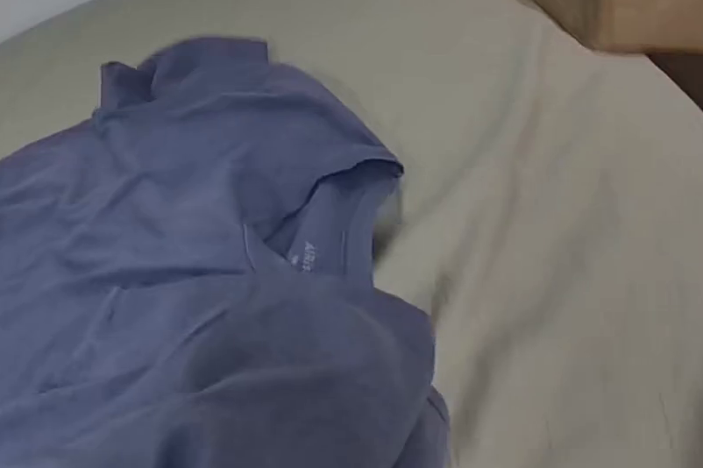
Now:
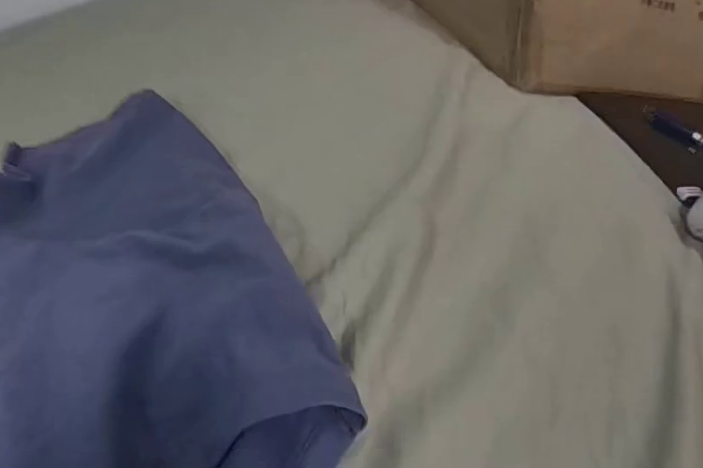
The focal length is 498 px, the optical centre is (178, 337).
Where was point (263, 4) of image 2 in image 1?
out of view
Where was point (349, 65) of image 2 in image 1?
[430, 27]
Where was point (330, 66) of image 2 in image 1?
[411, 28]
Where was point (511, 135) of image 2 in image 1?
[585, 94]
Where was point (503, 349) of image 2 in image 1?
[580, 291]
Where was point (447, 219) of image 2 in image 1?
[528, 174]
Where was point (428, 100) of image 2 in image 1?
[506, 60]
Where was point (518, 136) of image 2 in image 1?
[592, 95]
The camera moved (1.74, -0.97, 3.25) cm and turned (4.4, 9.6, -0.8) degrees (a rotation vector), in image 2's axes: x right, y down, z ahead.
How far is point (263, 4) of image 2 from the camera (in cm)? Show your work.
Match in image 1: out of view, so can't triangulate
Estimated depth ≈ 56.0 cm
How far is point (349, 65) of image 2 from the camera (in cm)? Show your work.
Match in image 1: (430, 27)
Lens distortion: too large to triangulate
Estimated depth ≈ 40.3 cm
